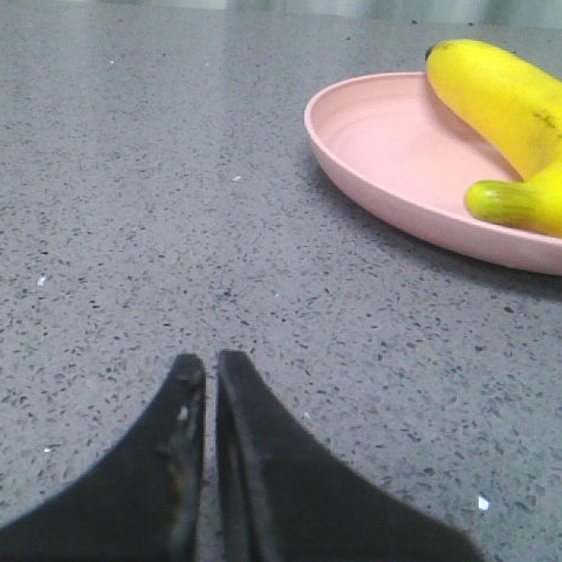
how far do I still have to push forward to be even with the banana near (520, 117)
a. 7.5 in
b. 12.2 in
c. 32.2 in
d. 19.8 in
a
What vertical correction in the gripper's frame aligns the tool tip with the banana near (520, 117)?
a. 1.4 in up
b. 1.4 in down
a
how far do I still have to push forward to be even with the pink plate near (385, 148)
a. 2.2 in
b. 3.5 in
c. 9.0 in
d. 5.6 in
c
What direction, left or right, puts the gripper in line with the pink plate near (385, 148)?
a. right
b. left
a
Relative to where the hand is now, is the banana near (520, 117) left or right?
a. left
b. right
b
